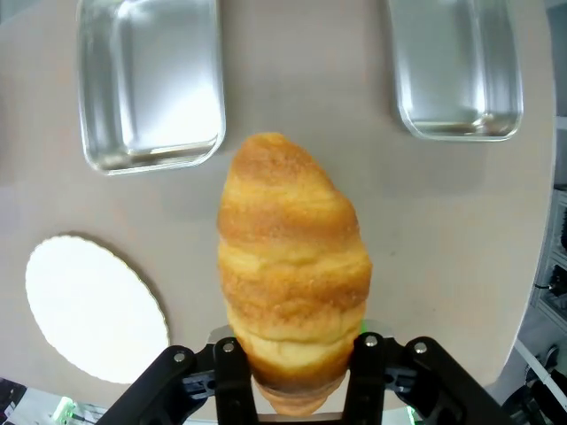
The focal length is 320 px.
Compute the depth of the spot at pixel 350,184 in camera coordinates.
30.0 centimetres.
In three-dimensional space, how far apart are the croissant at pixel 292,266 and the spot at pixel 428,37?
28.5 centimetres.
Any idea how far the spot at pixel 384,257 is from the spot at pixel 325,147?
13.0 centimetres.
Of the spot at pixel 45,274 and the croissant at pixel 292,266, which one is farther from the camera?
The spot at pixel 45,274.
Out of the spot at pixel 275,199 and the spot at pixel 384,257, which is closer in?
The spot at pixel 275,199.
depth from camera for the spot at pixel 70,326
35.1 centimetres.
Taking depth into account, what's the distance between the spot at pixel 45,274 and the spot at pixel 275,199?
38.8 centimetres.
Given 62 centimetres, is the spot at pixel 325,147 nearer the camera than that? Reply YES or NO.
YES.
